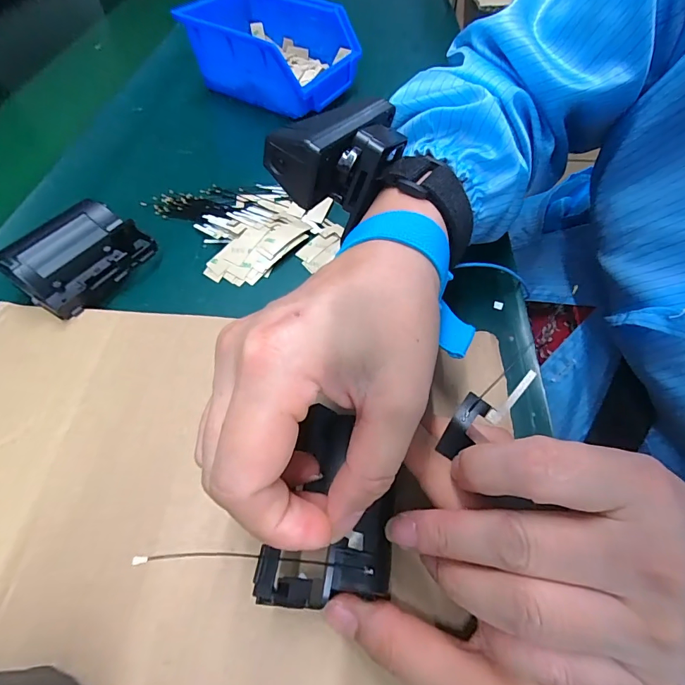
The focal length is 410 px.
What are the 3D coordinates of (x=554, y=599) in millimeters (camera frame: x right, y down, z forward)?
(66, 77, 130)

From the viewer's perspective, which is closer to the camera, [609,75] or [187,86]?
[609,75]

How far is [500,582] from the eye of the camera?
139 millimetres

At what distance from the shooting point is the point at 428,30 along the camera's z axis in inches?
20.00

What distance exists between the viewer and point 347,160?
0.173 m

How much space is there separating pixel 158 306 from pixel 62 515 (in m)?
0.119

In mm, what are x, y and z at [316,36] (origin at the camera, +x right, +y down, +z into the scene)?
(-26, -322, 398)

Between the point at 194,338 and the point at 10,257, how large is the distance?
0.107m

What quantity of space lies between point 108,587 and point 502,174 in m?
0.253

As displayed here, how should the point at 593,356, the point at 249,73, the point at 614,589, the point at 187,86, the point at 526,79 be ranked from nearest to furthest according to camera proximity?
the point at 614,589 < the point at 526,79 < the point at 593,356 < the point at 249,73 < the point at 187,86

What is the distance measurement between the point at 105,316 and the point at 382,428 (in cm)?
20.1

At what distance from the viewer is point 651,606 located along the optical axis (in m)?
0.122

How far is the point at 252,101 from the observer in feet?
1.289

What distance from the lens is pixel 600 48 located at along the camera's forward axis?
0.180 metres

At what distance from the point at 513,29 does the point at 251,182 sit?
0.708 feet

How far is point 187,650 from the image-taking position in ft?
0.600

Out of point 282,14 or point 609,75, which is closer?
point 609,75

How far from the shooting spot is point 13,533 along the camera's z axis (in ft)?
0.671

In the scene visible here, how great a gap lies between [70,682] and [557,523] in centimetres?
18.2

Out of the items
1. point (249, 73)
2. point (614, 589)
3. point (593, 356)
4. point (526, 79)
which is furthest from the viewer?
point (249, 73)

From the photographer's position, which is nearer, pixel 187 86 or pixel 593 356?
pixel 593 356

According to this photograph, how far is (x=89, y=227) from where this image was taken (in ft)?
0.851

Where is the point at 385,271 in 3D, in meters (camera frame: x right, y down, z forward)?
(0.016, -0.026, 0.144)
